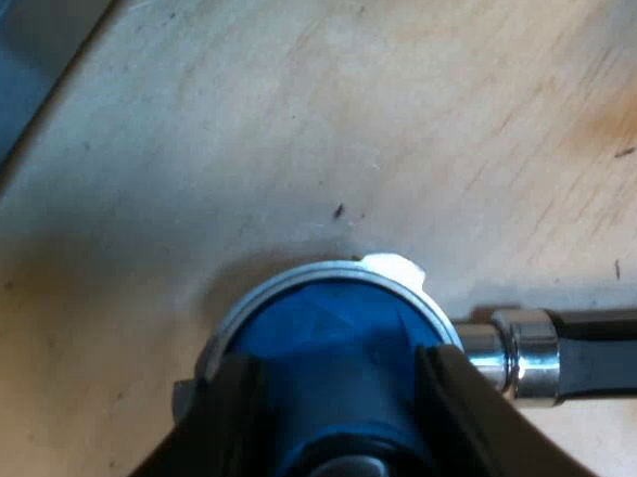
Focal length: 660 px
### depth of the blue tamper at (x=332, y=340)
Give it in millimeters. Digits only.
127

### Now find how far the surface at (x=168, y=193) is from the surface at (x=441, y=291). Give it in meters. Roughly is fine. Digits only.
0.08

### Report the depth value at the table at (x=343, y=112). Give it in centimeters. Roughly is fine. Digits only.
19

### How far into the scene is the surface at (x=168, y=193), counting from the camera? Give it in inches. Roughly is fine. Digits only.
7

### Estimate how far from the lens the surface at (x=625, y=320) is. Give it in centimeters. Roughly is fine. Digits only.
17

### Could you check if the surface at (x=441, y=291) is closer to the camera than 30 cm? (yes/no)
Yes

